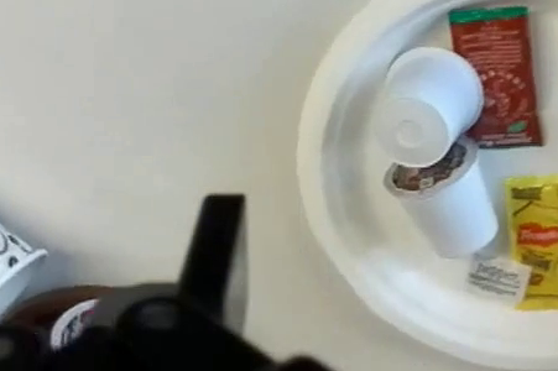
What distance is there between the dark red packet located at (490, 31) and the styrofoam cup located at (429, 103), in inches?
2.3 in

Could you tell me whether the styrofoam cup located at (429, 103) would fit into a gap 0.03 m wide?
no

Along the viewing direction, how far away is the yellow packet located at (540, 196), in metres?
0.461 m

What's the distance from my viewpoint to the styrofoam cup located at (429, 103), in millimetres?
404 mm

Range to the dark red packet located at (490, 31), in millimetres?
434 mm

